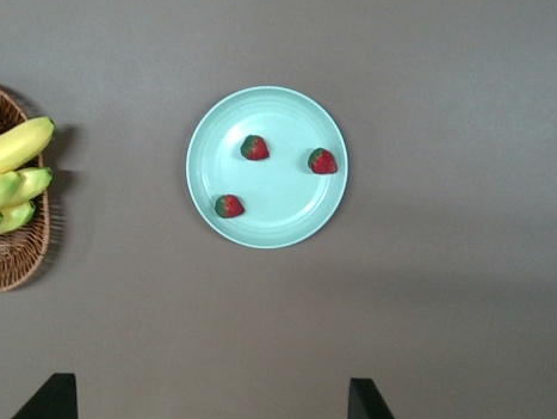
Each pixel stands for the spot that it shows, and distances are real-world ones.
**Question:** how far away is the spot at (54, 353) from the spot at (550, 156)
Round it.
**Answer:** 71 cm

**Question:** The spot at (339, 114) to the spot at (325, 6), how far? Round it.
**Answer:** 13 cm

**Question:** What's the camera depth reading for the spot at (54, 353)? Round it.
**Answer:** 63 cm

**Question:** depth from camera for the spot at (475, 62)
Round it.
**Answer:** 58 cm

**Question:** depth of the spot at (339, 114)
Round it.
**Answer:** 59 cm

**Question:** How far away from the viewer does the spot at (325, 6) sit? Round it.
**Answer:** 57 cm

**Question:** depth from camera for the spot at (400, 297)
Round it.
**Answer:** 62 cm

